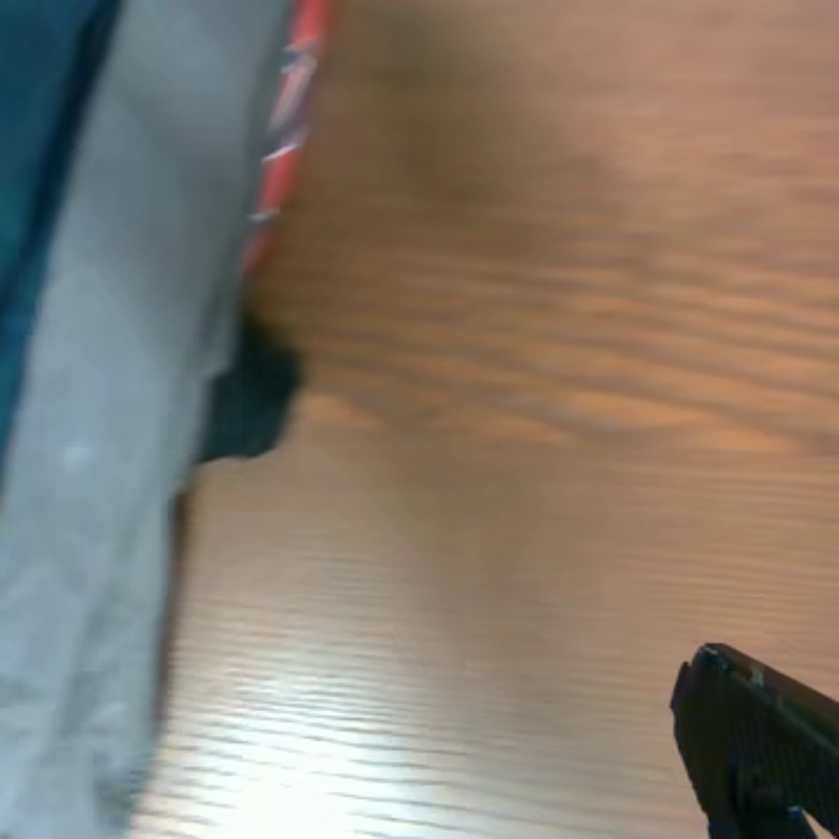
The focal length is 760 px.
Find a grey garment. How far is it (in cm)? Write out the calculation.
Location: (134, 341)
Opposite edges: (22, 401), (198, 436)
Size in the image = sqrt((198 - 22)^2 + (436 - 401)^2) = 179 px
Real size ≈ 6.2 cm
Distance = focal length * real size / size in the image = 760 * 6.2 / 179 = 26.3 cm
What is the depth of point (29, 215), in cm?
26.7
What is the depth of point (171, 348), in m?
0.26
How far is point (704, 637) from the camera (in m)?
0.28
